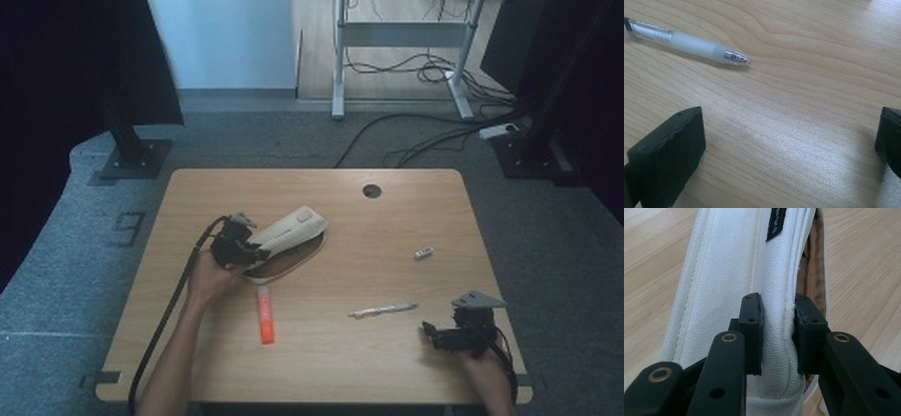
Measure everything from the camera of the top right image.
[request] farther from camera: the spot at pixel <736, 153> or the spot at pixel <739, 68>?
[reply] The spot at pixel <739, 68>.
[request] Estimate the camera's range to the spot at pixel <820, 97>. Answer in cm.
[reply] About 11.2 centimeters.
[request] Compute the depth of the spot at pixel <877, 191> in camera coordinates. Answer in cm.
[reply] About 8.9 centimeters.
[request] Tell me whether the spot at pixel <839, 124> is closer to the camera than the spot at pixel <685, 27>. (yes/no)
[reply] Yes.
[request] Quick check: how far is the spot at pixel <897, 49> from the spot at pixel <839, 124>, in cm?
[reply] About 7.4 centimeters.
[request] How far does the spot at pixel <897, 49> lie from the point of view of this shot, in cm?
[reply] About 12.4 centimeters.
